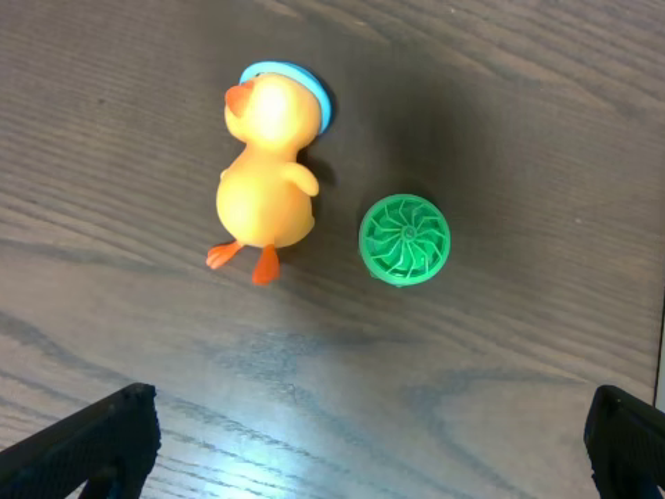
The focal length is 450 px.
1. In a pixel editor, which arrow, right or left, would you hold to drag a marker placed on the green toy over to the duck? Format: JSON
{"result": "left"}
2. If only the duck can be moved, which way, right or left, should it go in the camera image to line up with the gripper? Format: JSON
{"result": "right"}
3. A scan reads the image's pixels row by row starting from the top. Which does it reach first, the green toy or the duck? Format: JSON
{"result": "the duck"}
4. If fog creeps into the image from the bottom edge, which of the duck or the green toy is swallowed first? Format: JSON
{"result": "the green toy"}
